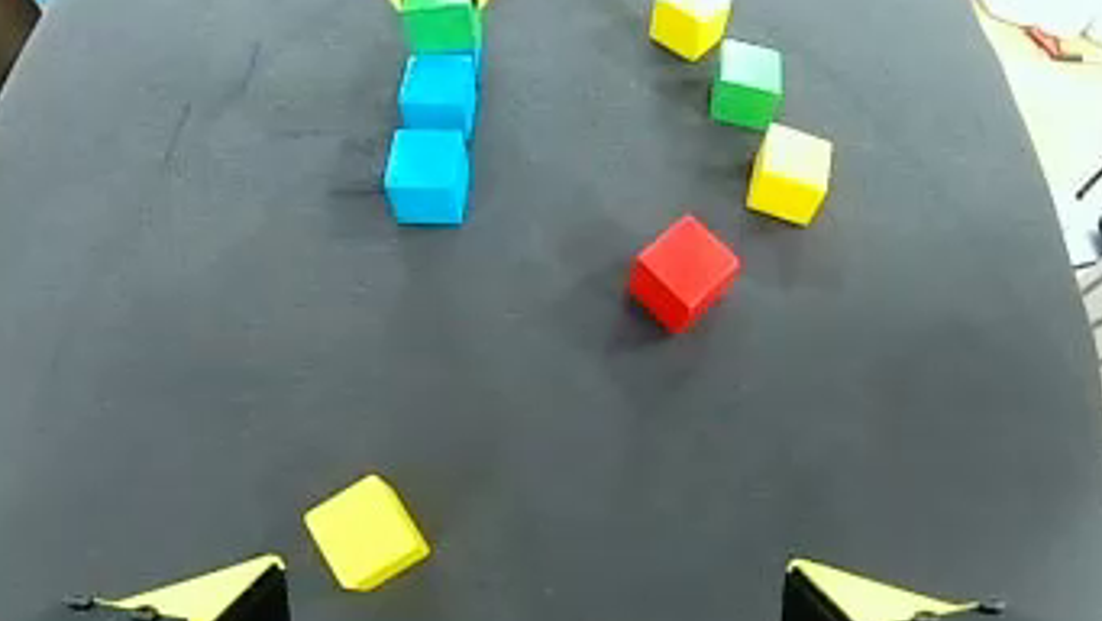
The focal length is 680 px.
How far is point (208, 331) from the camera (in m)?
0.281
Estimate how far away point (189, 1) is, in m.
0.372
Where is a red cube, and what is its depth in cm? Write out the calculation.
Pixel: (683, 273)
Edges: (647, 308), (716, 240)
Size in the image = sqrt((716 - 647)^2 + (308 - 240)^2) = 97 px
Physical size: about 3.9 cm
Distance = focal length * physical size / size in the image = 680 * 3.9 / 97 = 27.3 cm
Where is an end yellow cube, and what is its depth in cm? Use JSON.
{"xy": [793, 169], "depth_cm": 27.4}
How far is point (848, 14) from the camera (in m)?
0.358
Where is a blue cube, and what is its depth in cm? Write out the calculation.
Pixel: (431, 160)
Edges: (428, 130), (428, 224)
Size in the image = 224 - 130 = 94 px
Physical size: about 4.1 cm
Distance = focal length * physical size / size in the image = 680 * 4.1 / 94 = 29.7 cm
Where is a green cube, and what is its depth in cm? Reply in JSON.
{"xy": [748, 72], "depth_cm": 29.8}
